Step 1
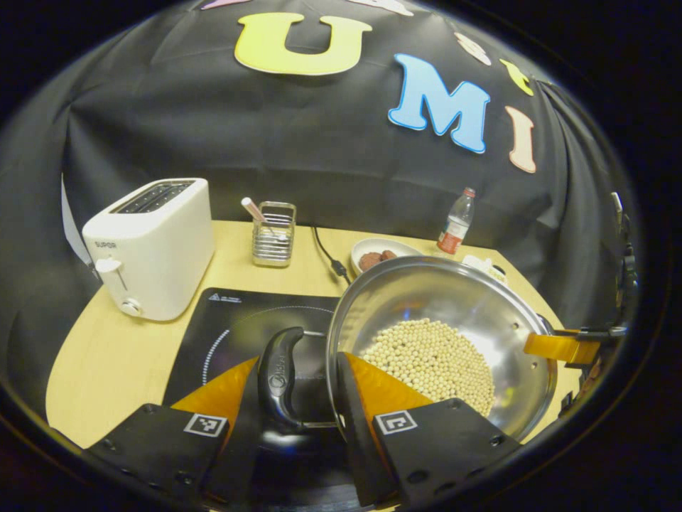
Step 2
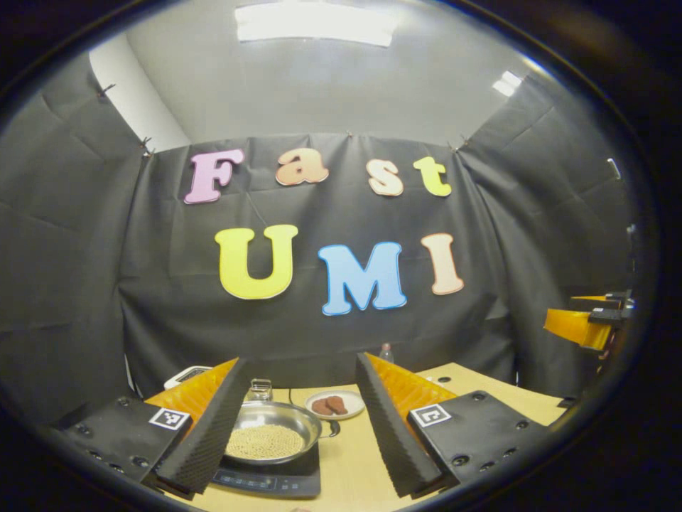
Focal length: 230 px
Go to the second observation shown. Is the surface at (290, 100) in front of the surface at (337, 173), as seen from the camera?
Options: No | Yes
No

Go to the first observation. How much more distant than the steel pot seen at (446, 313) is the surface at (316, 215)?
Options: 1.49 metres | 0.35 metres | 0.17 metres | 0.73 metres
0.35 metres

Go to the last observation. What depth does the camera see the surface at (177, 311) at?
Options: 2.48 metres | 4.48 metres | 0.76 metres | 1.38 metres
0.76 metres

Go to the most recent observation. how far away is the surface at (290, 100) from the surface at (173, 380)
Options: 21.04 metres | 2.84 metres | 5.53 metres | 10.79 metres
2.84 metres

